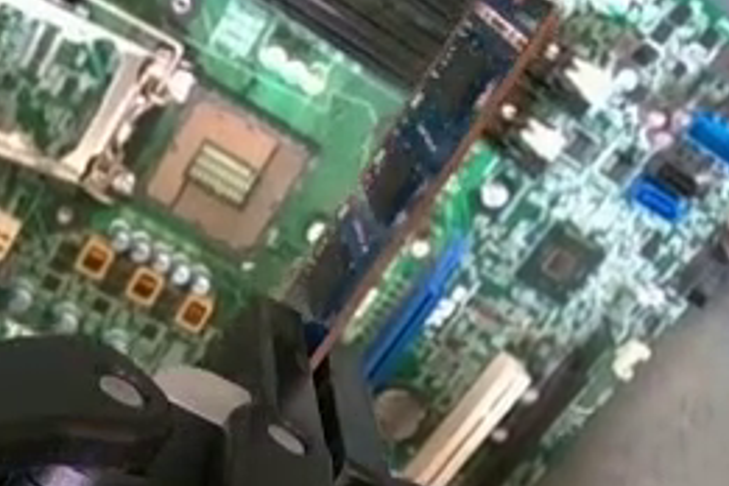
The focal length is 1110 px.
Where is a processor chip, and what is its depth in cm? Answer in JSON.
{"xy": [230, 168], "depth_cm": 34.5}
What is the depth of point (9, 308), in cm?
36.6
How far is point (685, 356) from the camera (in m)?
0.366
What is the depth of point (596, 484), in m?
0.379
